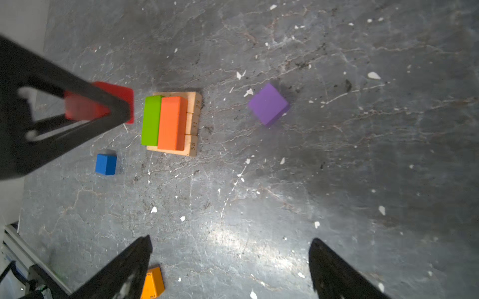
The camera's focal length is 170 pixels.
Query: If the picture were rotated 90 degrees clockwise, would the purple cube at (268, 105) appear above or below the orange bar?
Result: below
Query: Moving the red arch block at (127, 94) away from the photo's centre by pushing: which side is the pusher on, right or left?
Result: right
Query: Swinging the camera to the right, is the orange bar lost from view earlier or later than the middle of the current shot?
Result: earlier
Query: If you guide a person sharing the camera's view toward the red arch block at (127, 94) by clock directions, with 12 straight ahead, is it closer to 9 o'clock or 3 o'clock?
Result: 9 o'clock
